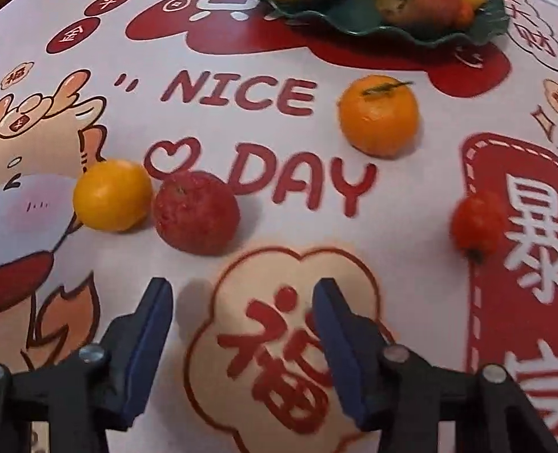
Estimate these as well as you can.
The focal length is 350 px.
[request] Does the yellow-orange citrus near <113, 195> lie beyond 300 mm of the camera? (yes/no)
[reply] no
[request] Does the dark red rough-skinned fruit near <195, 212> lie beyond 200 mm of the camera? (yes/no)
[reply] no
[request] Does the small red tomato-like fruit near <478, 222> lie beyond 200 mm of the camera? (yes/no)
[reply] no
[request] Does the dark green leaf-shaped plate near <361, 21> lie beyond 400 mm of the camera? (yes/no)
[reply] no
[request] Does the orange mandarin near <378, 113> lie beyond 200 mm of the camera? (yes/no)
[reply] no
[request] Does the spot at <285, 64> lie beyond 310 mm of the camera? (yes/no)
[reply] no
